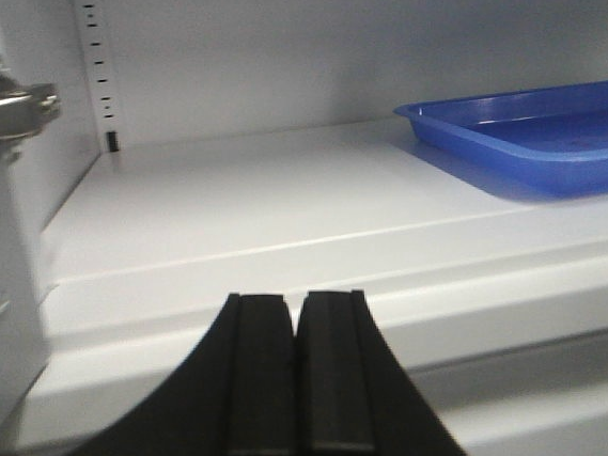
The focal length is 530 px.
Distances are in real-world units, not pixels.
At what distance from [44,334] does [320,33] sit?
0.508 m

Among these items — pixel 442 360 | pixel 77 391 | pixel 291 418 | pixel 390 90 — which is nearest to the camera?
pixel 291 418

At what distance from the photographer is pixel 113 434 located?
0.233 ft

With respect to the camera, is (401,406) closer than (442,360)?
Yes

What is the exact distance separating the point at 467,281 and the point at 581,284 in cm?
5.1

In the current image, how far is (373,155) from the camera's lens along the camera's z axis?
49.2cm

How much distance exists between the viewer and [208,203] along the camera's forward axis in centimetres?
40.1

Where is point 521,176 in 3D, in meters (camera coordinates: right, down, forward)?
(0.149, -0.035, 0.363)

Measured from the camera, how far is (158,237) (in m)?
0.339

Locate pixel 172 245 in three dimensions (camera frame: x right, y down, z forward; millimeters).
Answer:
(-81, 10, 325)

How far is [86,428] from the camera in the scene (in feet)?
0.678

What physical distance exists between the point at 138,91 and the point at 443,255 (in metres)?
0.450

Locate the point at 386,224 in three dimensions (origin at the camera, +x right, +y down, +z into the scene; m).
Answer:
(0.051, -0.002, 0.329)

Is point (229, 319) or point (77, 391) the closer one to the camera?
point (229, 319)

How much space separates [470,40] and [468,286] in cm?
50.3

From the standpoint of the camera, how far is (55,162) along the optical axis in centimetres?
39.7

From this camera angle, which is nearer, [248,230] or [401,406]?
[401,406]

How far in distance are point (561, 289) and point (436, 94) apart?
47.4cm

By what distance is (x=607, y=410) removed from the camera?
10.43 inches

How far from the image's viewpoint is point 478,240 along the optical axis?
297mm

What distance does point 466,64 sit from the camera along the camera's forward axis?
67.3 cm

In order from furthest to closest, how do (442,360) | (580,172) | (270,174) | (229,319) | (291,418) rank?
1. (270,174)
2. (580,172)
3. (442,360)
4. (229,319)
5. (291,418)

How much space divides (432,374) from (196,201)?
234 mm
